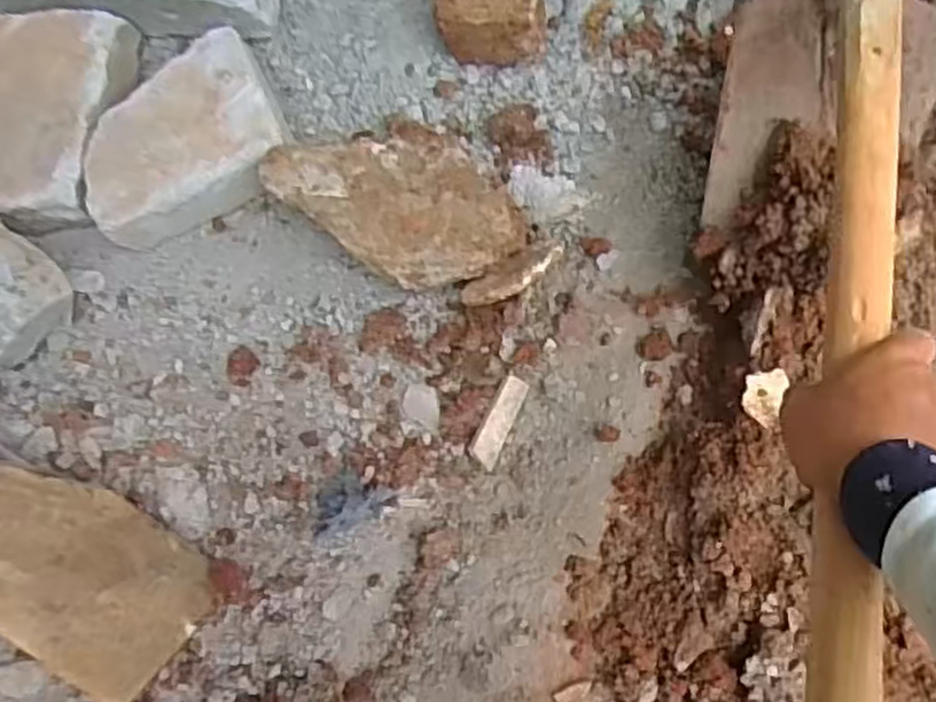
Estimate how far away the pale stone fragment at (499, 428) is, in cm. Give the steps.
Endpoints: (522, 378), (478, 465)
Real size ≈ 9.5 cm
Apparent size = √((522 - 478)² + (465 - 378)²) = 97 px
Focal length ≈ 820 px
Distance = focal length × real size / apparent size = 820 × 9.5 / 97 = 80.3 cm
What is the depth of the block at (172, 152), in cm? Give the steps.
Endpoints: (92, 222), (267, 83)
Real size ≈ 22.0 cm
Apparent size = √((267 - 92)² + (222 - 83)²) = 223 px
Distance = focal length × real size / apparent size = 820 × 22.0 / 223 = 80.9 cm
